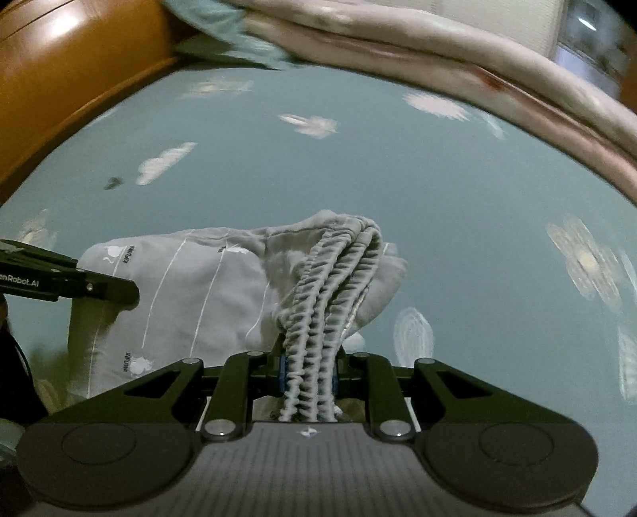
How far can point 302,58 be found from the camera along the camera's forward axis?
0.709 m

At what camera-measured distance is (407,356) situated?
0.842ft

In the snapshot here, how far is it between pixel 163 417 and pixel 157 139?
2.007 ft

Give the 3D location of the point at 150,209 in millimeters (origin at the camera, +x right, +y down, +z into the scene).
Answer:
(-232, -94, 386)

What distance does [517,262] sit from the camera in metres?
0.310

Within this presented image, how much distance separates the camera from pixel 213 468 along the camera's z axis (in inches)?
1.63

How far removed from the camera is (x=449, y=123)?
499 mm

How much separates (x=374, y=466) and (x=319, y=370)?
0.056m

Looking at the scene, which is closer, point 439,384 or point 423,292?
point 439,384

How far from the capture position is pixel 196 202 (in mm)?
386

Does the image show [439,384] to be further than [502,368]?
No

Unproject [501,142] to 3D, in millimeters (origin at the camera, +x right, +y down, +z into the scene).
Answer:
(397, -267, 469)

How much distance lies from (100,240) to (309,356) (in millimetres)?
406

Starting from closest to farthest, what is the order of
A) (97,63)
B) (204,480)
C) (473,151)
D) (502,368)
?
1. (204,480)
2. (502,368)
3. (473,151)
4. (97,63)

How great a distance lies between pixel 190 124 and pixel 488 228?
0.576 meters

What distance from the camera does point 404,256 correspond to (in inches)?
12.58

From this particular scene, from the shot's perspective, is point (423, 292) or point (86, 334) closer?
point (86, 334)

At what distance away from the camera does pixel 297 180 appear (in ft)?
1.307

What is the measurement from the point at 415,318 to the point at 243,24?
3.142 ft

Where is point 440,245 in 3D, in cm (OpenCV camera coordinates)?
(15.7, -3.3, 32.7)

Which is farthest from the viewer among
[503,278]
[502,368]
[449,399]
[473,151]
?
[473,151]

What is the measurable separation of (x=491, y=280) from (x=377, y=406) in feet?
1.004

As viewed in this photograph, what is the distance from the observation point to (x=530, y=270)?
30.2cm
